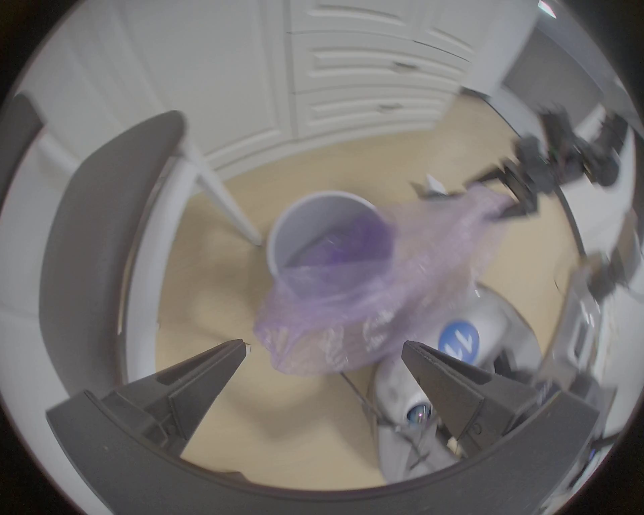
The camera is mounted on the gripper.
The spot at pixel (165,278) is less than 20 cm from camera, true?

No

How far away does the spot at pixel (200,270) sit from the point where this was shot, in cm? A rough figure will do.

Somewhere near 51 cm.

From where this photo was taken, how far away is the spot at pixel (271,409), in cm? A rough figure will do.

About 42 cm.

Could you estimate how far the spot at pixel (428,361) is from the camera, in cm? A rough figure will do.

About 6 cm.

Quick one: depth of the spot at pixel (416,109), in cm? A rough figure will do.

Around 56 cm.

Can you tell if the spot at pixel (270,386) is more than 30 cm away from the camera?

Yes

